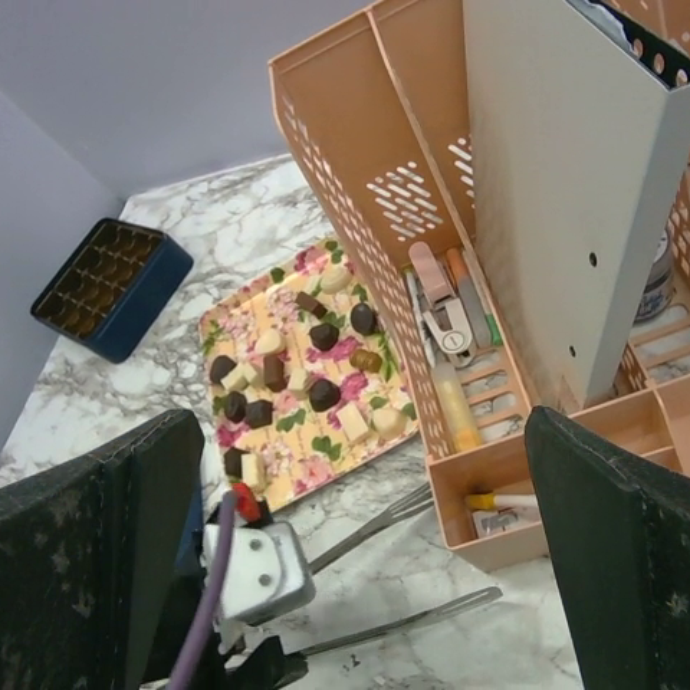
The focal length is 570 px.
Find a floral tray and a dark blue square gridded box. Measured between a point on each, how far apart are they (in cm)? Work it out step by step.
Floral tray: at (306, 452), depth ≈ 55.7 cm
Dark blue square gridded box: at (108, 293), depth ≈ 76.6 cm
Difference in the image plane ≈ 34.9 cm
Depth difference = 76.6 - 55.7 = 20.9 cm
Straight-line distance = √(difference in the image plane² + depth difference²) = √(34.9² + 20.9²) = 40.7 cm
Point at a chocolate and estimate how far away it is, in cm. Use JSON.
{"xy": [325, 396], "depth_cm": 56.3}
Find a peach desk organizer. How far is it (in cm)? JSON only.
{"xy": [370, 94], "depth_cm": 43.7}
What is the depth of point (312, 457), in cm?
55.2
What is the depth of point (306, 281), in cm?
67.9
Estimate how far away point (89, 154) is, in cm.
92.6
